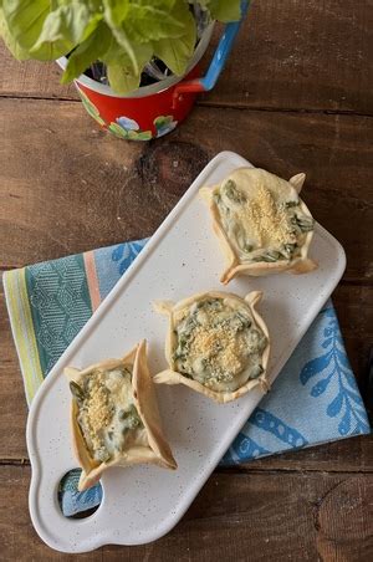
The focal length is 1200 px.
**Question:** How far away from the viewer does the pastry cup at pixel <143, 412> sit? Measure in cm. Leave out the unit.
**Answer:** 94.9

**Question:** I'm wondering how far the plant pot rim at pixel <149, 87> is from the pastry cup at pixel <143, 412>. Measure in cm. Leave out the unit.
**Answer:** 25.5

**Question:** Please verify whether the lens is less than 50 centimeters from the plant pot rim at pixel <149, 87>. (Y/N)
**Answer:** N.

